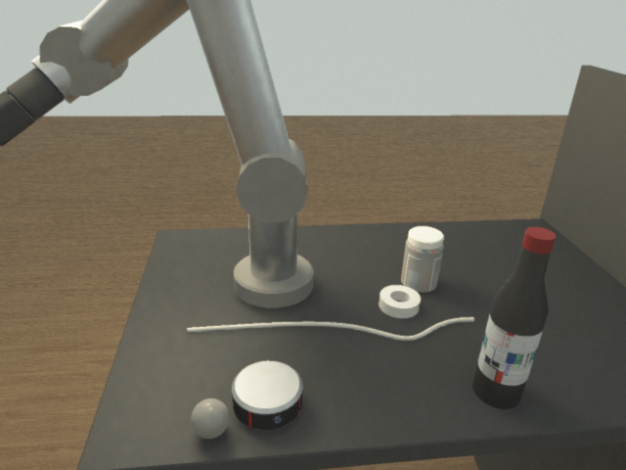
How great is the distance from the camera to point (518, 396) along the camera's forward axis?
602 mm

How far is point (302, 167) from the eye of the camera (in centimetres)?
70.5

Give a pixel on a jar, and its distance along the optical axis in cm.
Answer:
[423,258], 78.9 cm

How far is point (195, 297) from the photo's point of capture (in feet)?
2.61

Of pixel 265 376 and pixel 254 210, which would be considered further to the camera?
pixel 254 210

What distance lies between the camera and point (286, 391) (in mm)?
576

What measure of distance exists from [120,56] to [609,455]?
1.09 m

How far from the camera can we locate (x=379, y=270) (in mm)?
884

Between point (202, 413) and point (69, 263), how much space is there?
7.074 feet

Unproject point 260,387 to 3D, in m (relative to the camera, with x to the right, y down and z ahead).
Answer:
(-0.062, 0.181, 0.580)

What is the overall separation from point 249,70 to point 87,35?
10.48 inches

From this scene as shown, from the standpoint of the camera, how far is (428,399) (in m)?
0.62

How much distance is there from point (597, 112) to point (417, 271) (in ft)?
1.57

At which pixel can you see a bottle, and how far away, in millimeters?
[514, 325], 550 millimeters

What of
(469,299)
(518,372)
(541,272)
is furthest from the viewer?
(469,299)

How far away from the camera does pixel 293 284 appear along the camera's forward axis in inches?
30.49

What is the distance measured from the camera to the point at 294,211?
2.317ft

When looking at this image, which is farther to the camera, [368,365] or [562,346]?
[562,346]

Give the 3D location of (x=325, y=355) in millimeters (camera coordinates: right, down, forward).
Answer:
(17, 169, 682)
